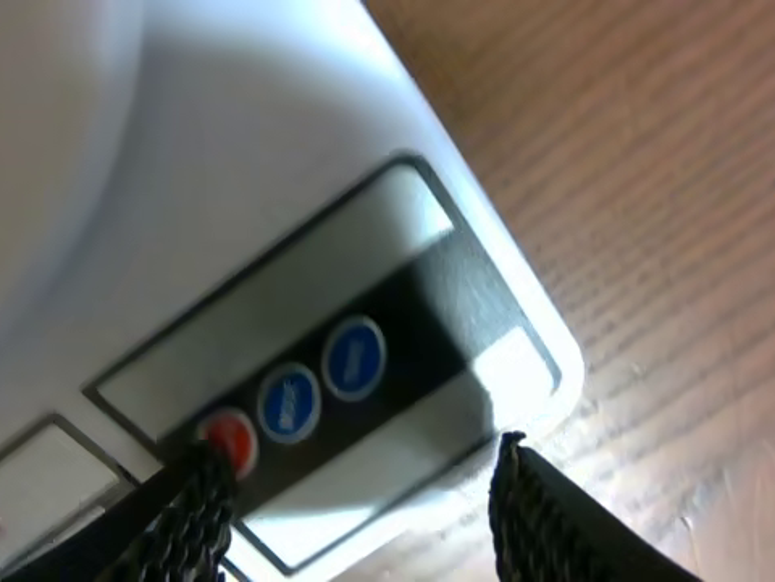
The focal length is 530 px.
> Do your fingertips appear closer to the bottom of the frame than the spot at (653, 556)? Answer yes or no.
No
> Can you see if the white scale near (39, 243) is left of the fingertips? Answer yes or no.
Yes
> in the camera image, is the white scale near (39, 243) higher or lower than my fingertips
Higher
